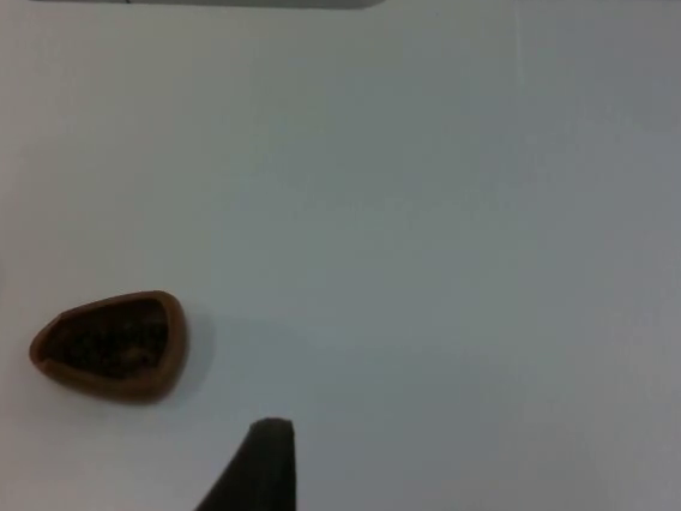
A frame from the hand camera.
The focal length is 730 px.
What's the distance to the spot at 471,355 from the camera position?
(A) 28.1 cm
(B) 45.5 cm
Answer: B
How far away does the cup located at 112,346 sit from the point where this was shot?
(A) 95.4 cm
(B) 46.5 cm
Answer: B
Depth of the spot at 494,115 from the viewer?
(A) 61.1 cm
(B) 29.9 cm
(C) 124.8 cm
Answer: A
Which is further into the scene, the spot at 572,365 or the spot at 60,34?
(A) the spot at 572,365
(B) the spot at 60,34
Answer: B
